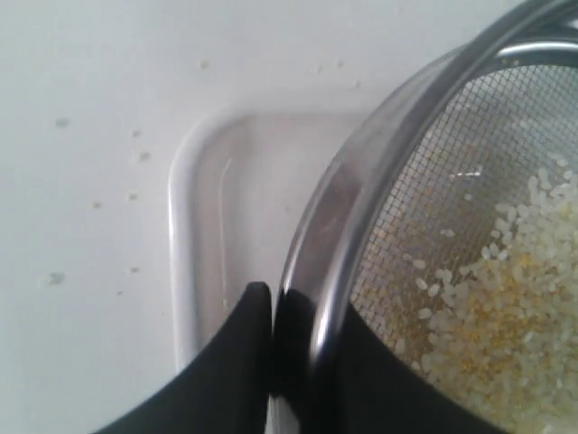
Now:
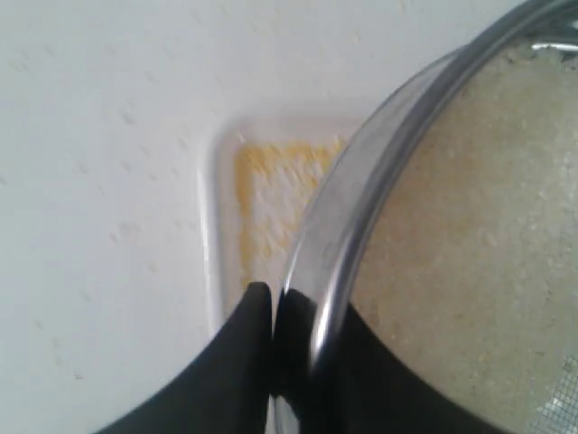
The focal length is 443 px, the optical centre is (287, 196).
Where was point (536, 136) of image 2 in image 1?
out of view
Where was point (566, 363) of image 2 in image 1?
out of view
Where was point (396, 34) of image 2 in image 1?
[450, 28]
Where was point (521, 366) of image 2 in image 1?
out of view
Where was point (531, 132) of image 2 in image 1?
out of view
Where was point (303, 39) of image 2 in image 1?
[338, 32]
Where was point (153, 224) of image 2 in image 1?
[140, 284]
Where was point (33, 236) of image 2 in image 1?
out of view
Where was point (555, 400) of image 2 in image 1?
out of view
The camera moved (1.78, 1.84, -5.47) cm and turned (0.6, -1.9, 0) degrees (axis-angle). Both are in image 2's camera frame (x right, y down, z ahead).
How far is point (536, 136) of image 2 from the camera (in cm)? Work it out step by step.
Same point in image 1: out of view, so can't triangulate
Estimated depth ≈ 14.3 cm
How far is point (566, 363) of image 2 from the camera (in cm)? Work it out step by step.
Same point in image 1: out of view, so can't triangulate
Estimated depth ≈ 15.5 cm
